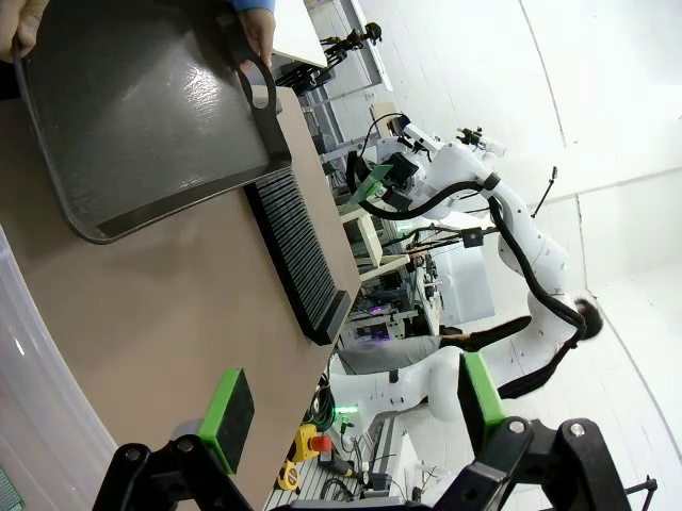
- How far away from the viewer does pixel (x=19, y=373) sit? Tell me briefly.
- Pixel (x=19, y=373) appears at a camera distance of 0.8 feet.
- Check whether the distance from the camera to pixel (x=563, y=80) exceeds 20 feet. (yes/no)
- No
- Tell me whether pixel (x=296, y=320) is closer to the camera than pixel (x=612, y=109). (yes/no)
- Yes
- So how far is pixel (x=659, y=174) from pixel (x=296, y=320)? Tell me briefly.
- Going straight from pixel (x=659, y=174) to pixel (x=296, y=320) covers 16.4 feet.
